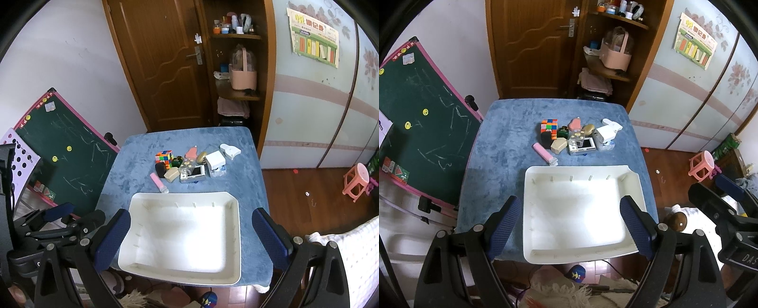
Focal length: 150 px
is the pink tube at (544, 154) nearer to camera compared to the white tray at (636, 187)
(A) No (B) Yes

(A)

Tell me the distance from the viewpoint to the blue-covered table at (502, 151).
(A) 1007 mm (B) 474 mm

(B)

What is the distance between the camera and pixel (552, 85)?
(A) 2392 mm (B) 1434 mm

(B)

From where the camera stands, is pixel (470, 116) or pixel (633, 274) closer?
(A) pixel (633, 274) (B) pixel (470, 116)

(B)

